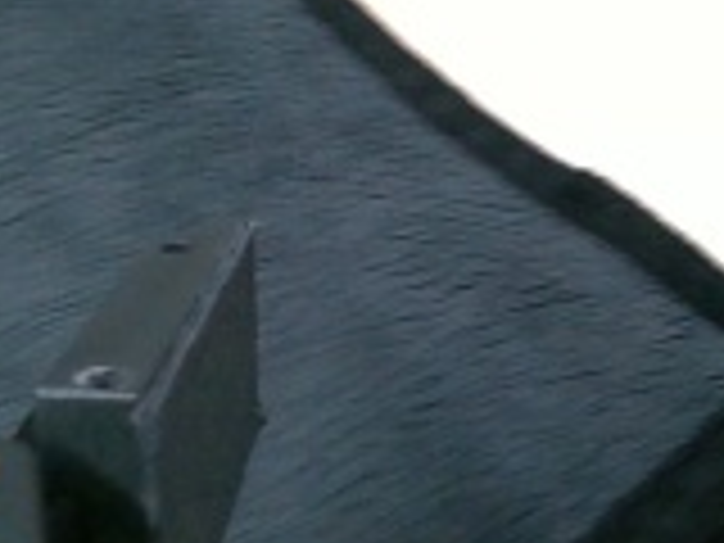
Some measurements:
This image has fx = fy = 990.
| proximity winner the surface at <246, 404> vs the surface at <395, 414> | surface at <246, 404> |
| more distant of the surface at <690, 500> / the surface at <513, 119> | surface at <513, 119> |
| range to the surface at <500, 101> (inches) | 7.2 |
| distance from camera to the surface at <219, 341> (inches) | 3.4 |
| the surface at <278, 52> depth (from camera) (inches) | 7.1 |
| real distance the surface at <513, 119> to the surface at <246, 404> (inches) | 4.0 |
